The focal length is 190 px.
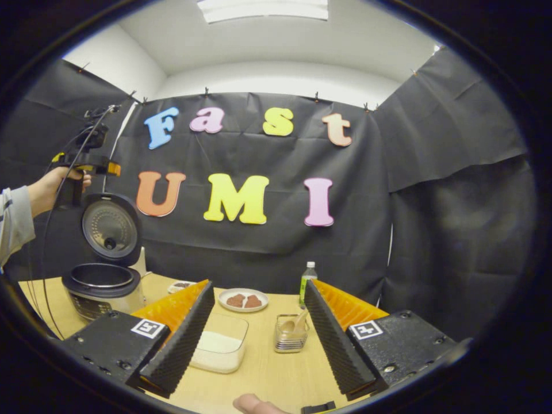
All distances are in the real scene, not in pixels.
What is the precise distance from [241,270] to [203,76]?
185.2 cm

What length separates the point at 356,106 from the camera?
1.14 m

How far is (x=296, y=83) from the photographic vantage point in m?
1.22

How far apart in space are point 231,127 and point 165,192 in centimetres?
62.5

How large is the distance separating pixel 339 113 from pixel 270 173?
748 millimetres

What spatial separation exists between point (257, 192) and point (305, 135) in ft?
1.72

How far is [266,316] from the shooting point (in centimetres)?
56.1

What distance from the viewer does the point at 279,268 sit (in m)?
0.95

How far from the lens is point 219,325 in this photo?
1.427 ft

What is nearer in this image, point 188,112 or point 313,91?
point 188,112

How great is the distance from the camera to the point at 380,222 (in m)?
0.96

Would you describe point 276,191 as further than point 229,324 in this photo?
Yes

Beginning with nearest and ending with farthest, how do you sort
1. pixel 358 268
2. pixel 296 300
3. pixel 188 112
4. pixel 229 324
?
pixel 229 324 < pixel 296 300 < pixel 358 268 < pixel 188 112

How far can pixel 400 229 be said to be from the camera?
86.8 cm

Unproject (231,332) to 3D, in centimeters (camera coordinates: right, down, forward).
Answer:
(-11.9, 41.5, 40.7)

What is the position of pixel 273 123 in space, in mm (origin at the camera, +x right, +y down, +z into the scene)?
(-2, -619, 1092)

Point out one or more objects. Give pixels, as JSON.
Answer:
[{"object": "table", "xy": [259, 379]}]

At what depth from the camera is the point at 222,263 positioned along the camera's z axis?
3.115ft
